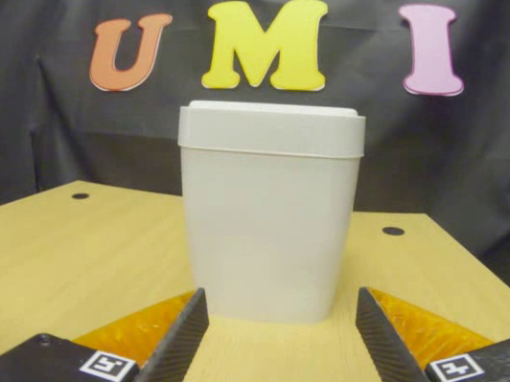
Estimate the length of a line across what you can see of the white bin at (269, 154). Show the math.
Physical size ≈ 18.2 cm
Opposite edges: (184, 208), (350, 216)
Size in the image = √((350 − 184)² + (216 − 208)²) = 166 px
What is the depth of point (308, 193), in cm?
30.8
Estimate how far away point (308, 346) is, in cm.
30.6
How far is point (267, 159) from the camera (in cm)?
30.1
